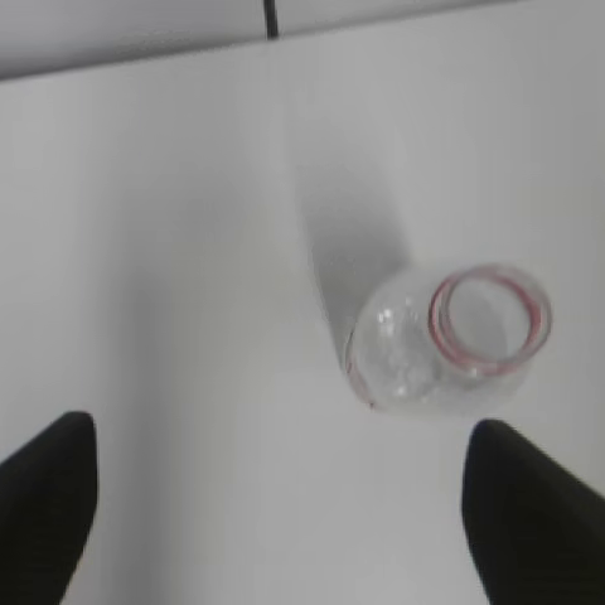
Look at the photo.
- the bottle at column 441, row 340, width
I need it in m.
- 0.119 meters wide.
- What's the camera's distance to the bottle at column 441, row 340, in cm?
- About 38.3 centimeters from the camera.
